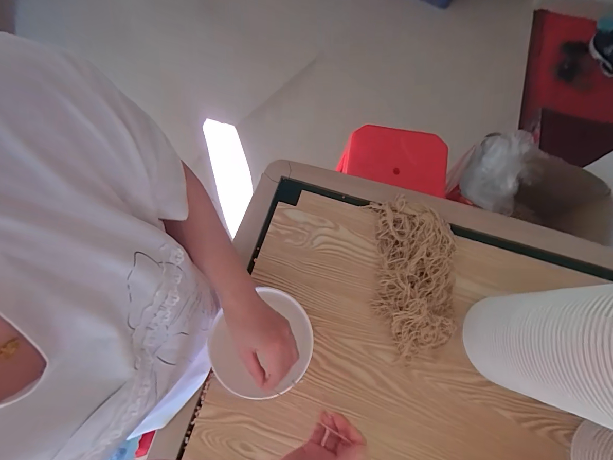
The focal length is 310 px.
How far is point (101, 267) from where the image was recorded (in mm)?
251

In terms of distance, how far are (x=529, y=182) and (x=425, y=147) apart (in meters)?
0.389

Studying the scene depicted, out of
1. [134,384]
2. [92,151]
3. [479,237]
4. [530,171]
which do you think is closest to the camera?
[92,151]

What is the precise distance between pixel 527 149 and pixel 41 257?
1141 millimetres

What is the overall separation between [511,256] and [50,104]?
0.739m

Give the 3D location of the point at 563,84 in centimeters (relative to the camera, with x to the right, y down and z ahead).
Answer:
(141.2, -80.0, 168.1)

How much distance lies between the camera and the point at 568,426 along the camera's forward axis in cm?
54.2

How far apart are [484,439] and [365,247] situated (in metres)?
0.400

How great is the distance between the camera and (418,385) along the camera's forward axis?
573mm

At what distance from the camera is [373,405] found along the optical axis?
56.8 centimetres

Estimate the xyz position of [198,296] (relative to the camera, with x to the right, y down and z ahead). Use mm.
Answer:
(-146, 89, 413)

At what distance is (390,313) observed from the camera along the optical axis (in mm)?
603

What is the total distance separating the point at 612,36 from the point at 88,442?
2.481 m

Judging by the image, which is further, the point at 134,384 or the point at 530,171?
the point at 530,171

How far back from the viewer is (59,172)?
20.5 cm

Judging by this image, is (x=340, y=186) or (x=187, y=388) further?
(x=340, y=186)

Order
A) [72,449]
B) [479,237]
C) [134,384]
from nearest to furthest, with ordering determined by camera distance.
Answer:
[72,449] < [134,384] < [479,237]

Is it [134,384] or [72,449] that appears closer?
[72,449]

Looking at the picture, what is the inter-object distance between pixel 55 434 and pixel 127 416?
70 millimetres

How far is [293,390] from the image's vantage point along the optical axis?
0.581 m

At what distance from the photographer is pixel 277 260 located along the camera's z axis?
25.52 inches

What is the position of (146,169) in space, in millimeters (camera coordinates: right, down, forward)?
(-147, -55, 281)

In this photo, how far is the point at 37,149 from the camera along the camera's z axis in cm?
19.1
